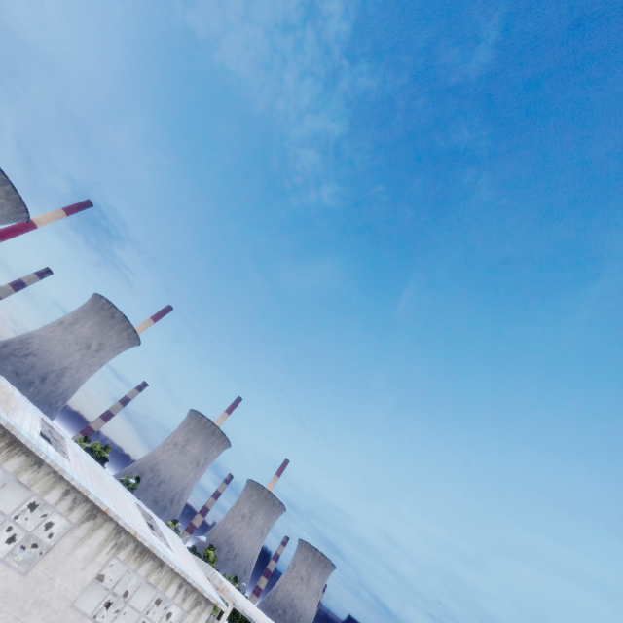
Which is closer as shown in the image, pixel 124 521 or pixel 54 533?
pixel 124 521

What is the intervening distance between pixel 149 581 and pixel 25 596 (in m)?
4.94

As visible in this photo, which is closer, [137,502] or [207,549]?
[137,502]

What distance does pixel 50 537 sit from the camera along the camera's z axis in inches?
976

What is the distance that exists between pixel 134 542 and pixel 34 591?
12.0 feet

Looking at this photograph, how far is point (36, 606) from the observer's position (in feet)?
41.0

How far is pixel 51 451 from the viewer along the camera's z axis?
45.8 feet

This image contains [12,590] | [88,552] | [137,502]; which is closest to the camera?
[12,590]

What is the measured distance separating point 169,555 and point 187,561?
347cm

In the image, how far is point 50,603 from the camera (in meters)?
12.8

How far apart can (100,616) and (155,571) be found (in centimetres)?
1005

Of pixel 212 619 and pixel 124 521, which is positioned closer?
pixel 124 521

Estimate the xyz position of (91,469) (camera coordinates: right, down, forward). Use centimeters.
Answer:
(-1248, 895, 1762)

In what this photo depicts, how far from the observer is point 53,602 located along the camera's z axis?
12.9m

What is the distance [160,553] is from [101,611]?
35.7 ft

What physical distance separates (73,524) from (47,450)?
3.45 metres

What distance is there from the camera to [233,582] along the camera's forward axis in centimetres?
6394

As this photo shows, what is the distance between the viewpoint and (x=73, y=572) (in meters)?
13.4

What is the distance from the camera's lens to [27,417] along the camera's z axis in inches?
609

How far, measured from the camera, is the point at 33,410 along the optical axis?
703 inches

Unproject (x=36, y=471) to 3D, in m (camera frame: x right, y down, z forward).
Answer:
(-11.45, 6.67, 12.97)

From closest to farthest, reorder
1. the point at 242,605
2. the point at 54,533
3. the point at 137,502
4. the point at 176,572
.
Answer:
the point at 176,572, the point at 137,502, the point at 54,533, the point at 242,605

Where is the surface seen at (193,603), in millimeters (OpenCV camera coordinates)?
(-6318, 15575, 16641)
